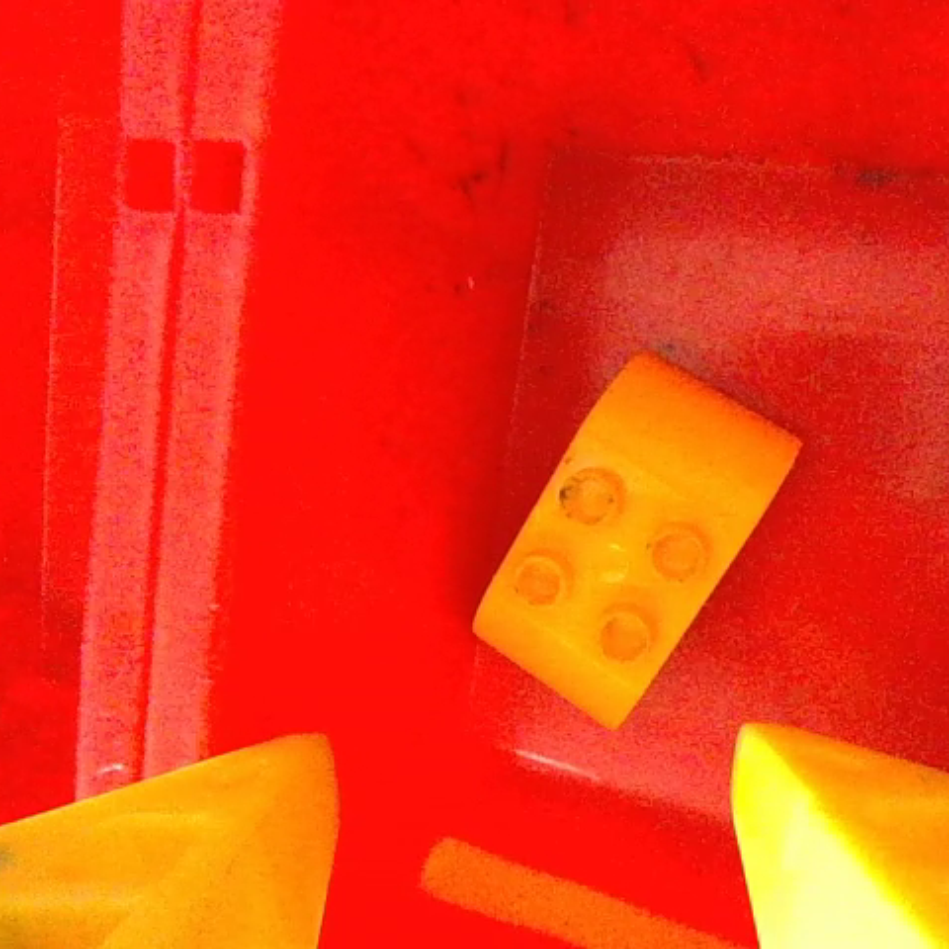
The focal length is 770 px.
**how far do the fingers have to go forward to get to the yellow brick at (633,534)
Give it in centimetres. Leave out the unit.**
3.7

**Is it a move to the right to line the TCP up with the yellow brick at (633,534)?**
yes

